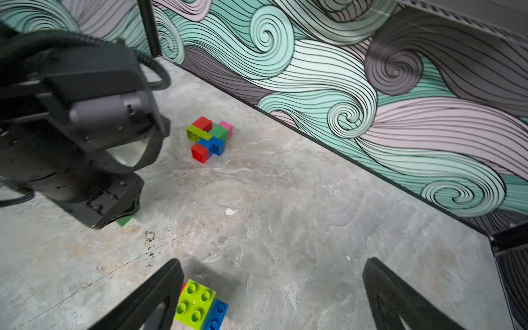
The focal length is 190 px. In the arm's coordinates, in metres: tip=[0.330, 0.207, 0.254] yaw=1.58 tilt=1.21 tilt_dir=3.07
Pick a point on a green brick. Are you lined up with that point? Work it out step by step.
Green brick: at (195, 133)
Going straight down, the gripper lands at: (235, 317)
Offset right in the picture ≈ -0.140 m
Offset up in the picture ≈ 0.324 m
Picture right, in the arm's axes = (cos(yaw), sin(yaw)) = (cos(1.58), sin(1.58)) = (-0.009, 1.000)
Picture up, in the arm's axes = (-sin(yaw), cos(yaw)) = (-1.000, -0.009)
Move = offset right × picture right + offset up × picture up = -0.140 × (-0.009, 1.000) + 0.324 × (-1.000, -0.009) = (-0.323, -0.143) m
Goal = tip + move = (0.330, 0.207) + (-0.323, -0.143) = (0.007, 0.064) m
Distance to move = √((-0.323)² + (-0.143)²) = 0.353 m
Lined up (within 0.02 m)? 0.353 ≥ 0.02, so no
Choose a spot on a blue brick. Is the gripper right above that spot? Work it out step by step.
Blue brick: at (217, 312)
Going straight down, the gripper lands at: (235, 317)
Offset right in the picture ≈ -0.027 m
Offset up in the picture ≈ -0.001 m
Picture right, in the arm's axes = (cos(yaw), sin(yaw)) = (cos(1.58), sin(1.58)) = (-0.009, 1.000)
Picture up, in the arm's axes = (-sin(yaw), cos(yaw)) = (-1.000, -0.009)
Move = offset right × picture right + offset up × picture up = -0.027 × (-0.009, 1.000) + (-0.001) × (-1.000, -0.009) = (0.001, -0.027) m
Goal = tip + move = (0.330, 0.207) + (0.001, -0.027) = (0.331, 0.180) m
Distance to move = √(0.001² + (-0.027)²) = 0.027 m
Lined up (within 0.02 m)? 0.027 ≥ 0.02, so no
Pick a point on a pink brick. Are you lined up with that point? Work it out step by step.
Pink brick: at (228, 126)
Going straight down, the gripper lands at: (235, 317)
Offset right in the picture ≈ -0.067 m
Offset up in the picture ≈ 0.364 m
Picture right, in the arm's axes = (cos(yaw), sin(yaw)) = (cos(1.58), sin(1.58)) = (-0.009, 1.000)
Picture up, in the arm's axes = (-sin(yaw), cos(yaw)) = (-1.000, -0.009)
Move = offset right × picture right + offset up × picture up = -0.067 × (-0.009, 1.000) + 0.364 × (-1.000, -0.009) = (-0.363, -0.070) m
Goal = tip + move = (0.330, 0.207) + (-0.363, -0.070) = (-0.033, 0.137) m
Distance to move = √((-0.363)² + (-0.070)²) = 0.370 m
Lined up (within 0.02 m)? 0.370 ≥ 0.02, so no
